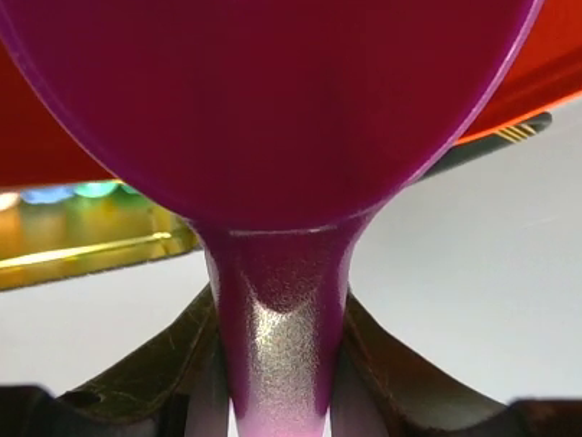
(1) Under 20cm from the camera, pixel column 349, row 225? Yes or no?
Solution: Yes
(2) Pick the nearer of pixel column 244, row 338 and pixel column 321, row 192.
Solution: Pixel column 321, row 192
(3) Estimate the camera's range to pixel column 254, row 195. In centimetres, please.
Solution: Around 7.8cm
(4) quick q: pixel column 392, row 405 under 20cm from the cam? Yes or no?
Solution: Yes
(5) is the camera less than 20cm away from pixel column 483, row 355
Yes or no?
Solution: Yes
